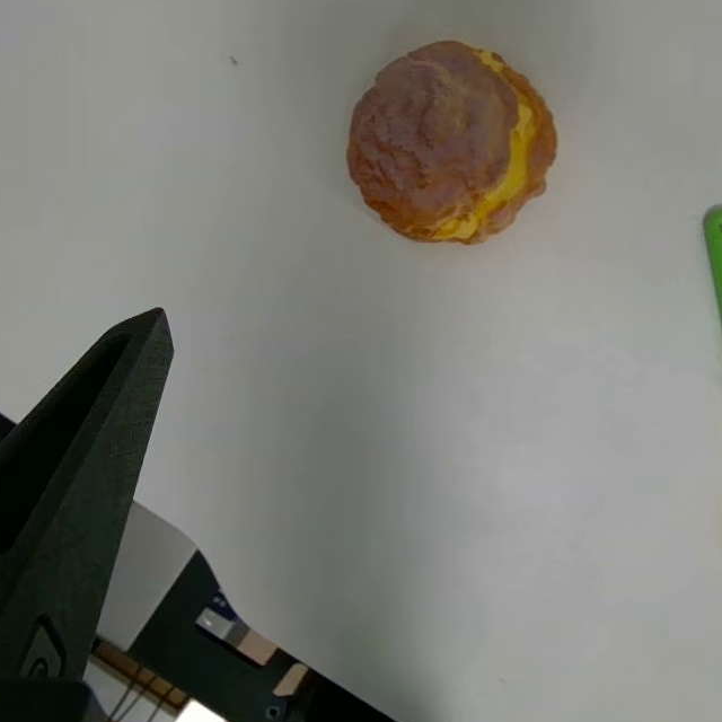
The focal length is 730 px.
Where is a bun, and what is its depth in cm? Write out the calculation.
Pixel: (451, 142)
Edges: (379, 216), (517, 72)
Apparent size = sqrt((517 - 379)^2 + (216 - 72)^2) = 199 px
True size: about 7.2 cm
Depth = focal length * true size / apparent size = 730 * 7.2 / 199 = 26.4 cm
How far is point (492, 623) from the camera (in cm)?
35.4
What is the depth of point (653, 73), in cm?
29.6
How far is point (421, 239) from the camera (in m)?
0.28
